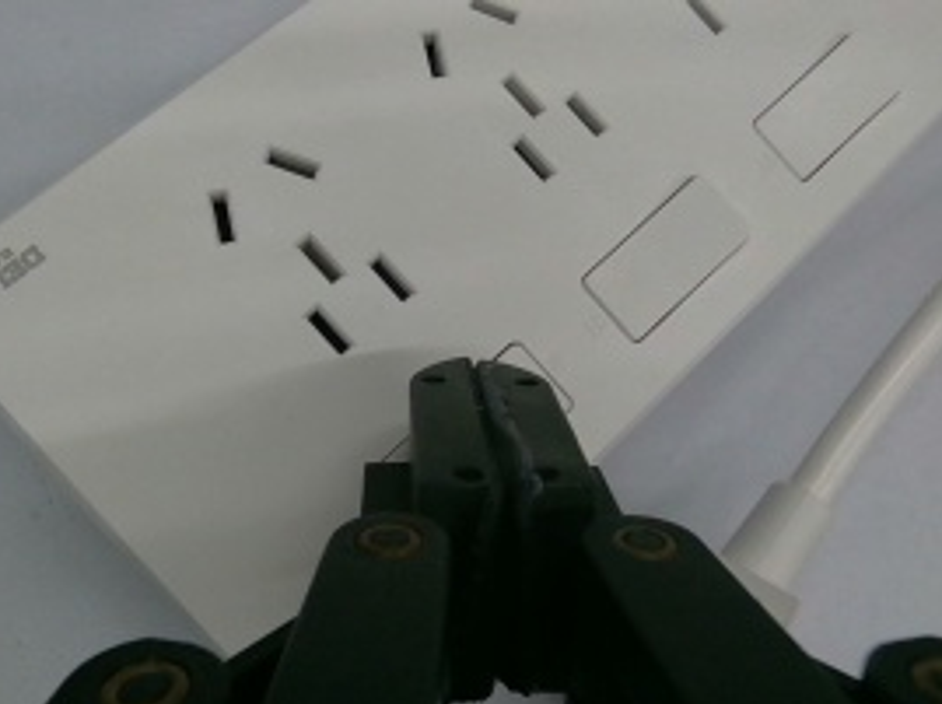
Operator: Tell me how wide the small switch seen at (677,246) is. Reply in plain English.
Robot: Maybe 0.5 inches.
